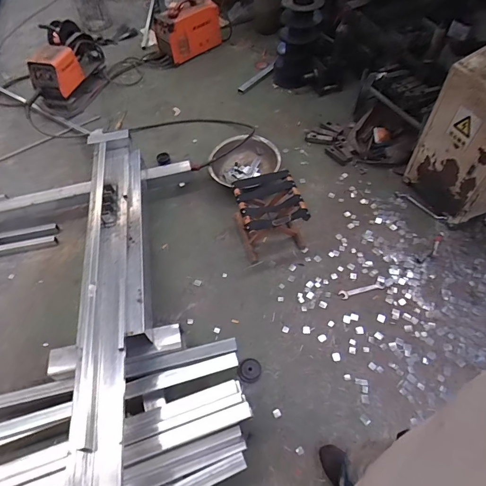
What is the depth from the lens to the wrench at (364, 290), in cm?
162.7
